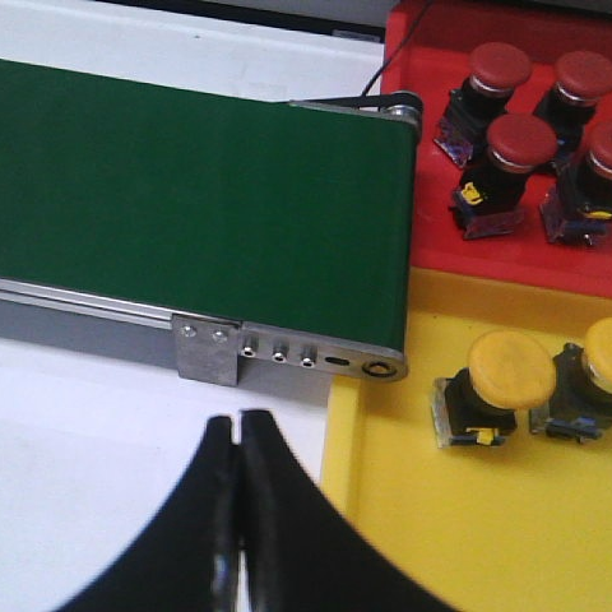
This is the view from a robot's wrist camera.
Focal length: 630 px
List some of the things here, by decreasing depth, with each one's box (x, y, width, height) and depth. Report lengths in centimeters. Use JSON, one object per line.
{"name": "red push button", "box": [469, 42, 63, 49], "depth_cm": 38.3}
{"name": "red push button", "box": [487, 113, 70, 54], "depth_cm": 35.0}
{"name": "yellow push button", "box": [468, 330, 88, 81], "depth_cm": 27.7}

